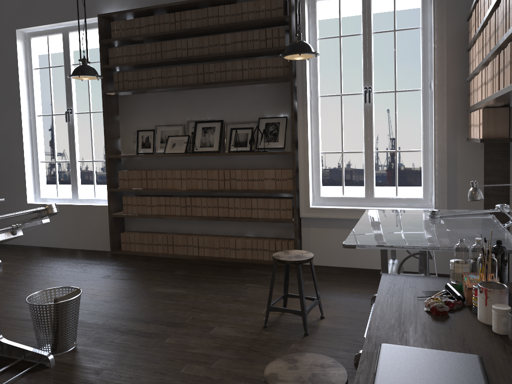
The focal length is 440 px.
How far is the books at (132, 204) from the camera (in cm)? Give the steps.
Edge pixels: (132, 196), (132, 213)
Physical span ≈ 22.7 cm
Span in pixels = 213 - 196 = 17 px
Depth = focal length · physical span / span in pixels = 440 · 22.7 / 17 = 587.5 cm
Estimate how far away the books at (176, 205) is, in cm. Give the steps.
Edge pixels: (175, 197), (175, 215)
Physical span ≈ 22.4 cm
Span in pixels = 215 - 197 = 18 px
Depth = focal length · physical span / span in pixels = 440 · 22.4 / 18 = 547.6 cm
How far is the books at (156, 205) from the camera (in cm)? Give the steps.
Edge pixels: (156, 196), (155, 214)
Physical span ≈ 22.4 cm
Span in pixels = √((156 - 155)² + (214 - 196)²) = 18 px
Depth = focal length · physical span / span in pixels = 440 · 22.4 / 18 = 547.6 cm
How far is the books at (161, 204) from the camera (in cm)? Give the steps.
Edge pixels: (160, 196), (160, 214)
Physical span ≈ 22.4 cm
Span in pixels = 214 - 196 = 18 px
Depth = focal length · physical span / span in pixels = 440 · 22.4 / 18 = 547.6 cm
